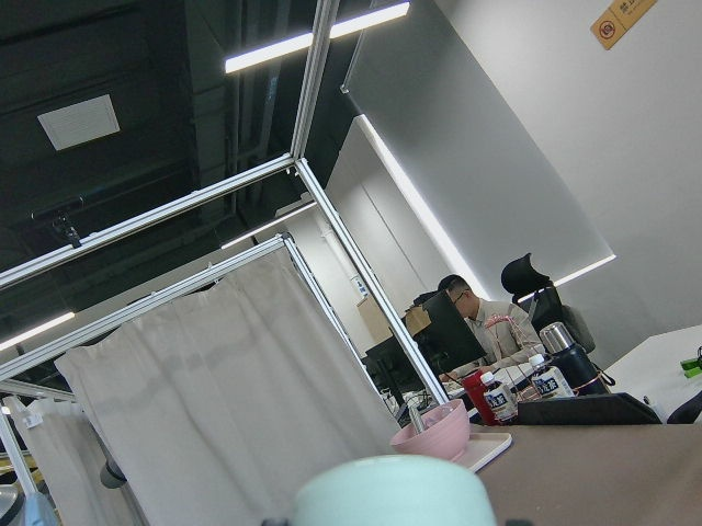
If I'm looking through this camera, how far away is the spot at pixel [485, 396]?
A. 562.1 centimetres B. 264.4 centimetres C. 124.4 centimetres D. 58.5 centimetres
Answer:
C
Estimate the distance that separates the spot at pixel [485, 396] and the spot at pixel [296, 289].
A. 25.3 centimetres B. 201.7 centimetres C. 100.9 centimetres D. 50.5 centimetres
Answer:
C
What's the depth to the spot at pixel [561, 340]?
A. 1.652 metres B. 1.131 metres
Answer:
B
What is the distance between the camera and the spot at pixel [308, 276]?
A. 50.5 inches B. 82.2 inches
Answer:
B
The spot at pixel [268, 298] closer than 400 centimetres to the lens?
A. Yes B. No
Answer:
A
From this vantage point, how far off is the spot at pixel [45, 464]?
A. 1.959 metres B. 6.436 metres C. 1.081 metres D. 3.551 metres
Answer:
A
